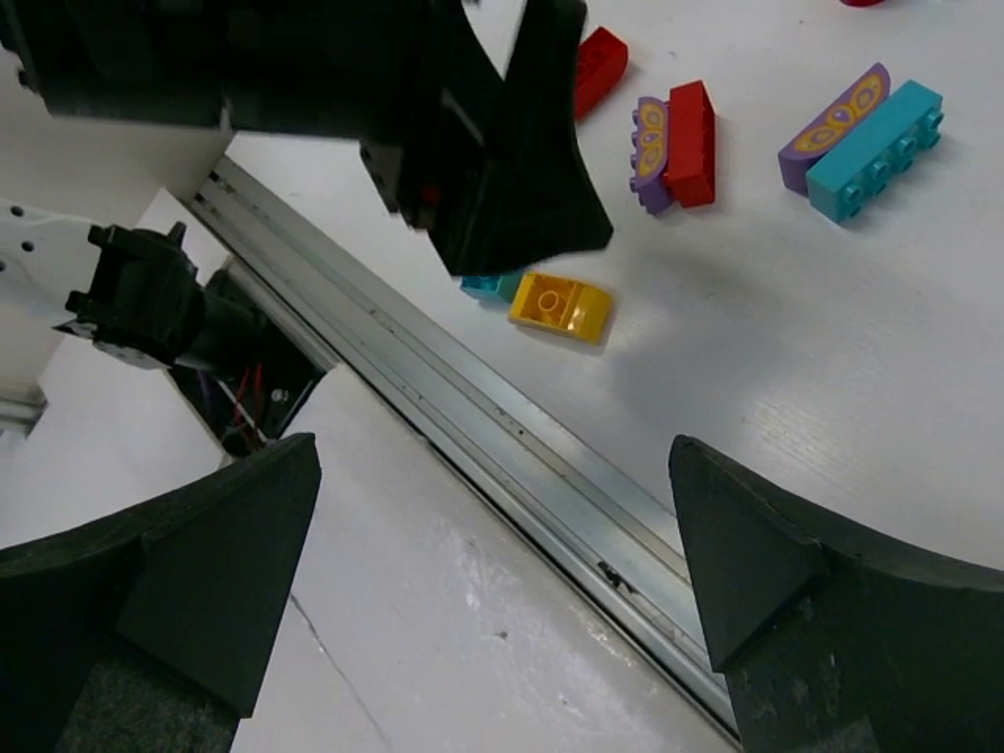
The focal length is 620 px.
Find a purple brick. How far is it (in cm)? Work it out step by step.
Location: (650, 140)
Opposite edges: (645, 97), (653, 213)
Apparent span = √((653 − 645)² + (213 − 97)²) = 116 px
Physical span ≈ 6.8 cm
Depth = focal length × physical span / apparent span = 620 × 6.8 / 116 = 36.3 cm
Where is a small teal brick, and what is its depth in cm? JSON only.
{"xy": [880, 149], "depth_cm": 29.0}
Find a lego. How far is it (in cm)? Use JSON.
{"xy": [849, 110], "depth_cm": 30.3}
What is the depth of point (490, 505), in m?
0.383
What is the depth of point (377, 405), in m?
0.438
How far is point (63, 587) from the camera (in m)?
0.067
